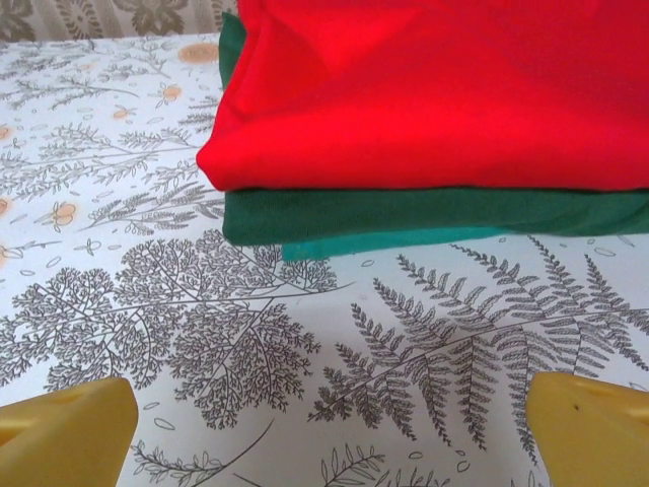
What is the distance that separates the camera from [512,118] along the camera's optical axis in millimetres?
141

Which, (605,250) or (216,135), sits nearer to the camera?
(216,135)

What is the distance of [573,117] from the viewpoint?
0.144m

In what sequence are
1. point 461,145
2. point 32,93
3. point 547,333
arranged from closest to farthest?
1. point 461,145
2. point 547,333
3. point 32,93

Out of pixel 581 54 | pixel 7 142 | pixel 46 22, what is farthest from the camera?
pixel 46 22

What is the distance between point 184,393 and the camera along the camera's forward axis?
15.7 cm

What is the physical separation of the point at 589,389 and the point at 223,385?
0.127 metres

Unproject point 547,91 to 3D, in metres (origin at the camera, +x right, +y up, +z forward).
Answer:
(0.084, 0.058, 0.150)

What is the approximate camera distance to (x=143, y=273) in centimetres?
19.4

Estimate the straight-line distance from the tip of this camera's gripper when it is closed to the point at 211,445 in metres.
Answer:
0.078

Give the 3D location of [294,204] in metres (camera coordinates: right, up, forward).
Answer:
(-0.013, 0.015, 0.156)

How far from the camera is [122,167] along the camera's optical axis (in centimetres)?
24.6

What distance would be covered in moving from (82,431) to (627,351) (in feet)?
0.651

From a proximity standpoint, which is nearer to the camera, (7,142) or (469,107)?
(469,107)

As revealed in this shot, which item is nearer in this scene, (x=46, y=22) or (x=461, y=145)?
(x=461, y=145)

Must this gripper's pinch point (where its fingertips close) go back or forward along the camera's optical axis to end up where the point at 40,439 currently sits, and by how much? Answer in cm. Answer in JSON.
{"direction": "back", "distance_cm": 2.9}

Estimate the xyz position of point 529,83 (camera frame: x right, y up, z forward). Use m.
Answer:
(0.079, 0.062, 0.152)

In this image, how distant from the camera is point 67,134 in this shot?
0.268 m

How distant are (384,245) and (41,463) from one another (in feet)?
0.533

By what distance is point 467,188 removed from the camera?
0.519 ft

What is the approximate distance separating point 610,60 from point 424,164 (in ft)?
0.431

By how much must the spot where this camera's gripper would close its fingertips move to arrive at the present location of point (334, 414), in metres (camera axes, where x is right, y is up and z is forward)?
(0.001, -0.030, 0.058)

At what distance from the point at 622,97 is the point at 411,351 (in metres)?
0.137

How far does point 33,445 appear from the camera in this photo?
0.063 meters

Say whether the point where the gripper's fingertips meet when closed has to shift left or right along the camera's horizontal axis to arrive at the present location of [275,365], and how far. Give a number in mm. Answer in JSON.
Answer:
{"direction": "left", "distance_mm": 23}

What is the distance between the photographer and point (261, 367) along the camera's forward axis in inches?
6.45

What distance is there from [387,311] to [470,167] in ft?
0.239
